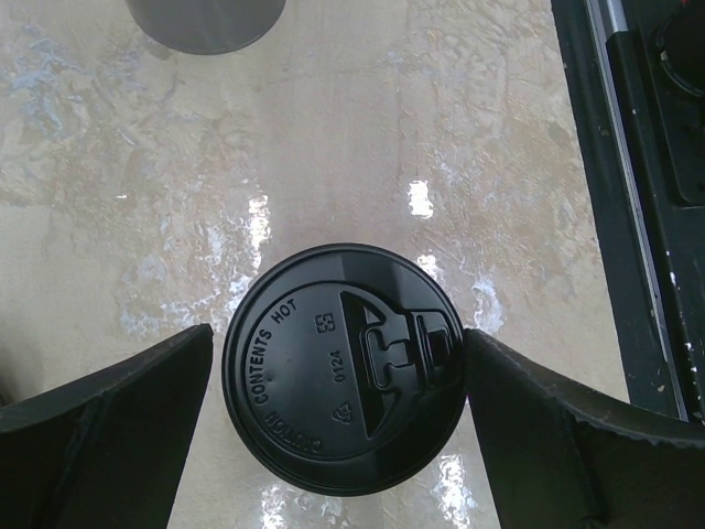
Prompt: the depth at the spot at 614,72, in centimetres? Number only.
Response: 30.4

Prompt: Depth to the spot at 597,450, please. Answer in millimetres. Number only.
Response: 67

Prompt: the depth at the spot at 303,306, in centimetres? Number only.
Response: 14.6

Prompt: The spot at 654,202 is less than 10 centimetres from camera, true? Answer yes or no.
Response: No.

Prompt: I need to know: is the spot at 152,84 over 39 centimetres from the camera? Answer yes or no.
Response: No.

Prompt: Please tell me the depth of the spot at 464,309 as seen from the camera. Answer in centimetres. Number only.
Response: 25.8

